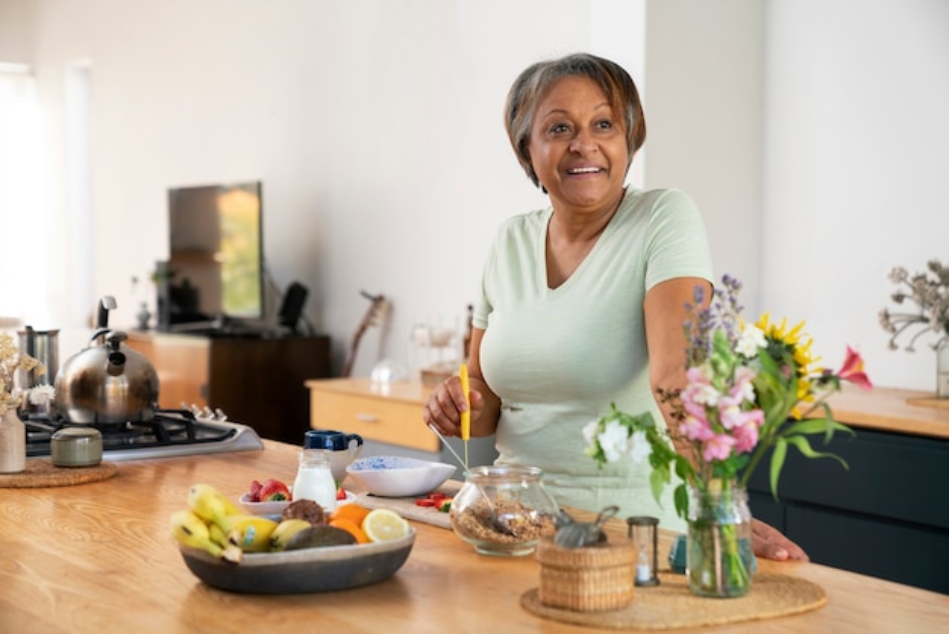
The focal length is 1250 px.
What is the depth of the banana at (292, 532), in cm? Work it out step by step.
Opposite edges: (271, 550), (306, 521)
Actual span ≈ 5.5 cm
Span in the image = sqrt((306 - 271)^2 + (550 - 521)^2) = 45 px
Depth = focal length * actual span / span in the image = 1250 * 5.5 / 45 = 152.8 cm
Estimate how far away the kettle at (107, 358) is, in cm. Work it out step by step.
Opposite edges: (107, 295), (107, 424)
Actual span ≈ 27.9 cm
Span in the image = 424 - 295 = 129 px
Depth = focal length * actual span / span in the image = 1250 * 27.9 / 129 = 270.3 cm
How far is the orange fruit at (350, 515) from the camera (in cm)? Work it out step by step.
Opposite edges: (329, 521), (370, 509)
Actual span ≈ 5.5 cm
Span in the image = sqrt((370 - 329)^2 + (521 - 509)^2) = 43 px
Depth = focal length * actual span / span in the image = 1250 * 5.5 / 43 = 159.9 cm
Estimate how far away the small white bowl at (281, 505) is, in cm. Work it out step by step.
Opposite edges: (237, 504), (355, 501)
Actual span ≈ 17.4 cm
Span in the image = sqrt((355 - 237)^2 + (504 - 501)^2) = 118 px
Depth = focal length * actual span / span in the image = 1250 * 17.4 / 118 = 184.3 cm
